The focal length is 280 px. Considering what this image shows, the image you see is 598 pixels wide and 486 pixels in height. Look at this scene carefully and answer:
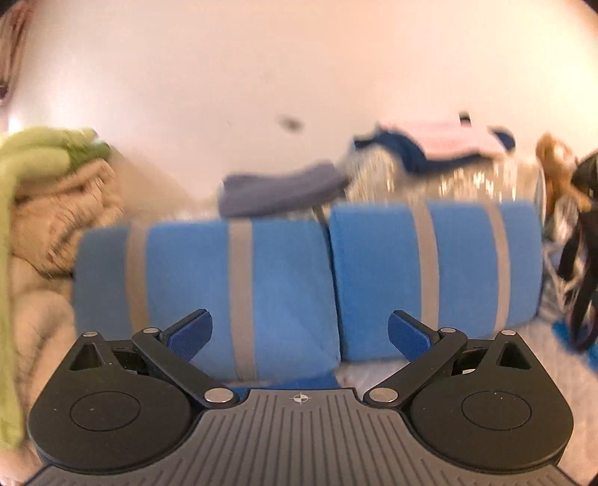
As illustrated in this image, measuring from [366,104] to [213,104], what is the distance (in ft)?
1.462

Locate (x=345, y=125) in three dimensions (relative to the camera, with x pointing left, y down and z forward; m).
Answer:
(-0.134, -0.361, 0.730)

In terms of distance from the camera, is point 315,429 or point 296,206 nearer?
point 315,429

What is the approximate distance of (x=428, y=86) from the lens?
0.695 meters

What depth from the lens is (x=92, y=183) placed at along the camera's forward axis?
57.9 centimetres

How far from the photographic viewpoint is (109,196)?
26.50 inches

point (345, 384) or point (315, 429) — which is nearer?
point (315, 429)

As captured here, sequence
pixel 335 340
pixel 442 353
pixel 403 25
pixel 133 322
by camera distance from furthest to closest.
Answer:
pixel 403 25 → pixel 335 340 → pixel 133 322 → pixel 442 353

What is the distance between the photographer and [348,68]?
2.212 ft

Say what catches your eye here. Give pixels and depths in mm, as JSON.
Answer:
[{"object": "pink cloth", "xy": [445, 140], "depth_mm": 552}, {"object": "grey-blue garment", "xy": [277, 191], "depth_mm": 617}]

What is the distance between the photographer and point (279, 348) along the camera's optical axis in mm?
486

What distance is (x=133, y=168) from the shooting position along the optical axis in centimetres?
72.0

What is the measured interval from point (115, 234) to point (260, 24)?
2.307 feet

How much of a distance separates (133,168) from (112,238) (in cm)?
38.7

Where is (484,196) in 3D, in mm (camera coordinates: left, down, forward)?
(-507, -148, 622)

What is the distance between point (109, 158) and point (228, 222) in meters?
0.558

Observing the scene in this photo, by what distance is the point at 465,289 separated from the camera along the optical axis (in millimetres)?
513

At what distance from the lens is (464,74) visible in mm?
675
